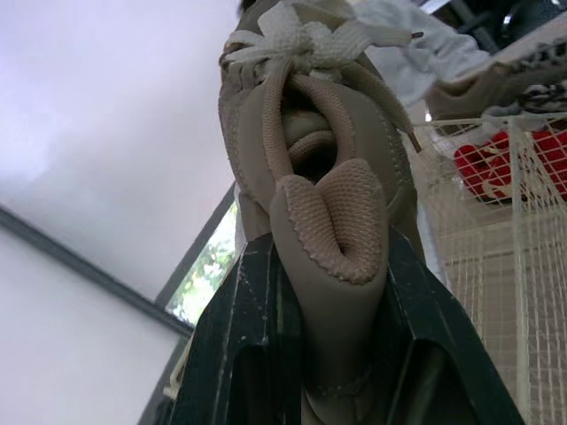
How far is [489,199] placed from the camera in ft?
1.36

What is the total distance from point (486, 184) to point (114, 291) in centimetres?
68.3

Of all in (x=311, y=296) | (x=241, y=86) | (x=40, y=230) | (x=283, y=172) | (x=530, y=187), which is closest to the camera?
(x=311, y=296)

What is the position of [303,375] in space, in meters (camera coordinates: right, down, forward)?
(0.003, 0.034, 0.072)

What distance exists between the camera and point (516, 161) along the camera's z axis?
0.34m

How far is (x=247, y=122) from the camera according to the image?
98mm

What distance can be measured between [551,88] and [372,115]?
1.264 feet

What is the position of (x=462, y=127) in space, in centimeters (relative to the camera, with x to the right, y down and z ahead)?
(22.6, -10.4, 45.4)

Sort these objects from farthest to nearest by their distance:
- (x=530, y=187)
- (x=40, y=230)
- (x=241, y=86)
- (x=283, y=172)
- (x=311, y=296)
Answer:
(x=40, y=230) > (x=530, y=187) > (x=241, y=86) > (x=283, y=172) > (x=311, y=296)

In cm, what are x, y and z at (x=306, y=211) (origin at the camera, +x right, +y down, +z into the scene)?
(0.4, 0.0, 6.5)

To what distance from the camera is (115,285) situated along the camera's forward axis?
28.07 inches

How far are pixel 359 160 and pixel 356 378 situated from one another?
0.145ft

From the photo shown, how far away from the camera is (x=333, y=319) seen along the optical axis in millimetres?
61

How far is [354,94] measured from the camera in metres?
0.10

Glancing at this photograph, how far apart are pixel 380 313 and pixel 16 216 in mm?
811

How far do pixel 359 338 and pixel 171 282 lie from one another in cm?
81.6

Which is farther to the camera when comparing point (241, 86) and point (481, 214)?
point (481, 214)

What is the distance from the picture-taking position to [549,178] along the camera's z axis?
1.149 ft

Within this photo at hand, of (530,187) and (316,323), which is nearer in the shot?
(316,323)

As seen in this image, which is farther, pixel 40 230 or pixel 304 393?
pixel 40 230

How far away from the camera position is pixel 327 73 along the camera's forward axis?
11.1cm

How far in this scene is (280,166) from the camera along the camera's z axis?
0.09m

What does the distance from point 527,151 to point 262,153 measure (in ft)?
1.21
